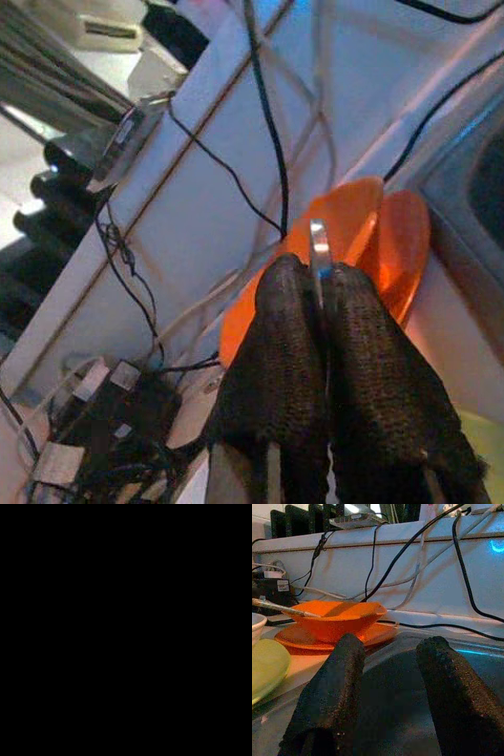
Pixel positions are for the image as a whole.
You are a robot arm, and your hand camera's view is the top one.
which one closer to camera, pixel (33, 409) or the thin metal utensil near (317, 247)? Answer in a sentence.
The thin metal utensil near (317, 247) is closer to the camera.
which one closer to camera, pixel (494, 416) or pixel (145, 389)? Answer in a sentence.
Pixel (494, 416) is closer to the camera.
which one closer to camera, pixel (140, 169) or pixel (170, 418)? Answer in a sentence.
Pixel (140, 169) is closer to the camera.
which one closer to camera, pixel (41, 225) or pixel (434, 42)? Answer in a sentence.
Pixel (434, 42) is closer to the camera.
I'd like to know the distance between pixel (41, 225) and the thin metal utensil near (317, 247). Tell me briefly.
Around 0.605 m, point to point.
